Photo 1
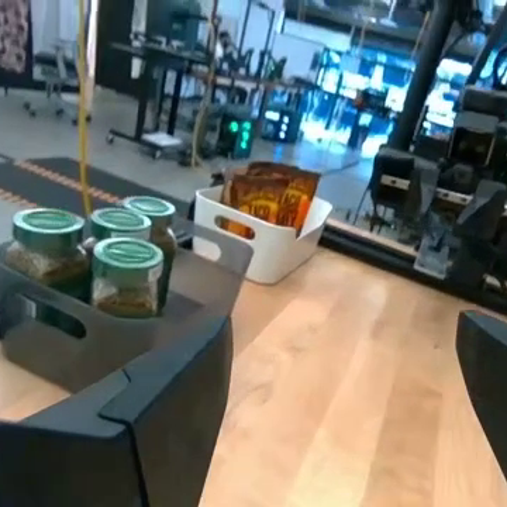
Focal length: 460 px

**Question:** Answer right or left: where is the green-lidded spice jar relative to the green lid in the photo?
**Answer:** right

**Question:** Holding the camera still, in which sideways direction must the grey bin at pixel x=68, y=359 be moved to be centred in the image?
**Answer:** right

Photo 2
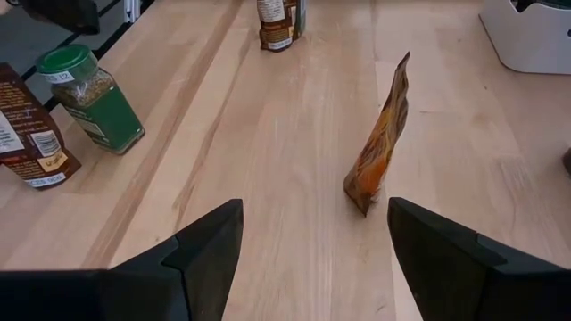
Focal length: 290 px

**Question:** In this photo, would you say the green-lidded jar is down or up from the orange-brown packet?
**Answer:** up

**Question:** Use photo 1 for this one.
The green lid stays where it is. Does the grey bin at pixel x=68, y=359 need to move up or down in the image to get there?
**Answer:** up

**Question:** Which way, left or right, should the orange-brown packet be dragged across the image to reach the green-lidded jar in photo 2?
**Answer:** left

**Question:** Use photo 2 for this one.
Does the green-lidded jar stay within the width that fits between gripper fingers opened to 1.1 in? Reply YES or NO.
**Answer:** NO

